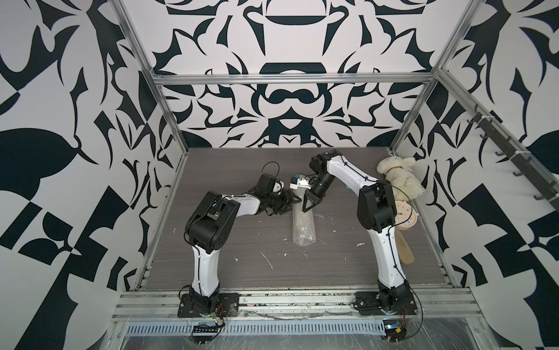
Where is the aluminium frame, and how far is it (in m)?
(141, 319), 0.726 m
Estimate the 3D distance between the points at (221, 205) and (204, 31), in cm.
66.7
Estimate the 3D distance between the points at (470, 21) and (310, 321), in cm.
116.3
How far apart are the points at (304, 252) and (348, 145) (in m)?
0.675
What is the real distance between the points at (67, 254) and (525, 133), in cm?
127.9
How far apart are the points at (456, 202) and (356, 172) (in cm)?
48.5
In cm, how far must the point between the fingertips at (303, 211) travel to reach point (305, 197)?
6.8
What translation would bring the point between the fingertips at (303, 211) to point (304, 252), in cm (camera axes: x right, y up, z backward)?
0.2, -15.6, 1.8
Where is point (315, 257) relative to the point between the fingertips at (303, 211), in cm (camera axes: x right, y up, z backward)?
4.3, -17.4, 3.1
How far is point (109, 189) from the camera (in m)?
0.730
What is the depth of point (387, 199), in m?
0.611
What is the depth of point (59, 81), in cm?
56.1
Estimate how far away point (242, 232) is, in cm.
92.8
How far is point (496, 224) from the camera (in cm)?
69.2
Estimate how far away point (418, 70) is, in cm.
93.8
